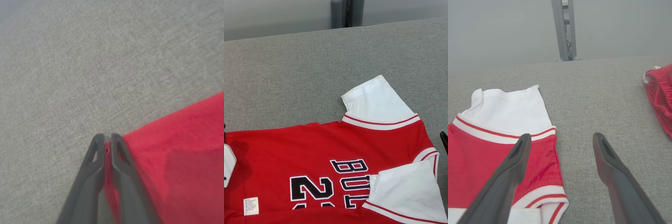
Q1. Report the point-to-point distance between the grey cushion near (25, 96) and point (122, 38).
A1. around 3.3 inches

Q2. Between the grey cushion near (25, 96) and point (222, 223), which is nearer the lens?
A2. point (222, 223)

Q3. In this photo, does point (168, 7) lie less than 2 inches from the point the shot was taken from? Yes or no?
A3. no

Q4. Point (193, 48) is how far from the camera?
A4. around 3.8 inches

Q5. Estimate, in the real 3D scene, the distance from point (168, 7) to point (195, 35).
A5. around 1.2 inches

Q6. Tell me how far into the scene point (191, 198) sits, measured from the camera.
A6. around 2.9 inches

